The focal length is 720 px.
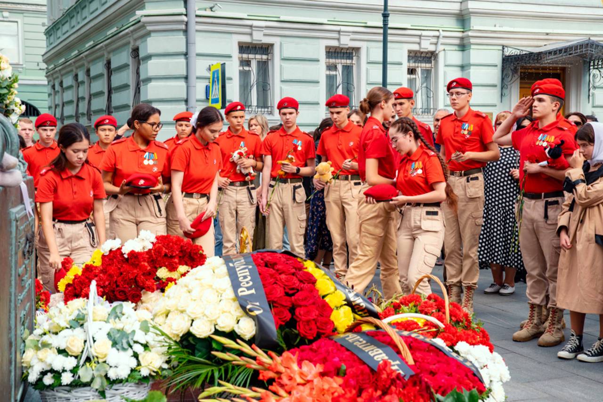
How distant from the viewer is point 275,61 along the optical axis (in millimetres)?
17453

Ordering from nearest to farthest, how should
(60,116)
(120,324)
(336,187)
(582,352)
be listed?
(120,324)
(582,352)
(336,187)
(60,116)

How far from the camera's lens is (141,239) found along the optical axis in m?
4.29

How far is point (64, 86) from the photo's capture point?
25.8m

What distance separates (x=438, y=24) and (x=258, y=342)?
1755 centimetres

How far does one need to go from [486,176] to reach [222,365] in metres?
7.45

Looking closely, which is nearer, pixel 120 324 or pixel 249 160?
pixel 120 324

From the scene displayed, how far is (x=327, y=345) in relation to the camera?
2492 mm

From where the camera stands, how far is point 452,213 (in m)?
7.68

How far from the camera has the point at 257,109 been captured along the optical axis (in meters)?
17.6

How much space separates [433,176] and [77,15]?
2029 centimetres

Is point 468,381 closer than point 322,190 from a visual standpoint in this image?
Yes

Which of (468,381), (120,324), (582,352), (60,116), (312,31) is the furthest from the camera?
(60,116)

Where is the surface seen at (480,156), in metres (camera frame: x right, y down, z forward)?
(1.85, -0.46, 7.46)

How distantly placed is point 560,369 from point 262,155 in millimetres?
5786

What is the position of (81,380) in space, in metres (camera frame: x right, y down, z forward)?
(-0.83, 0.68, 2.72)

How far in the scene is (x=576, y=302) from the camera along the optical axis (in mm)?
5988

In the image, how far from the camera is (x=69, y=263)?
15.3 ft

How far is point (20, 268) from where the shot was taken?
2.63 meters

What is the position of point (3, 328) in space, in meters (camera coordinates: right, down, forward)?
(-0.96, 0.41, 2.33)

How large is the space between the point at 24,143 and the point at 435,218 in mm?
4880

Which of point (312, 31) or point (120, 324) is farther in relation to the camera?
point (312, 31)

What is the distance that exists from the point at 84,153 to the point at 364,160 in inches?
111
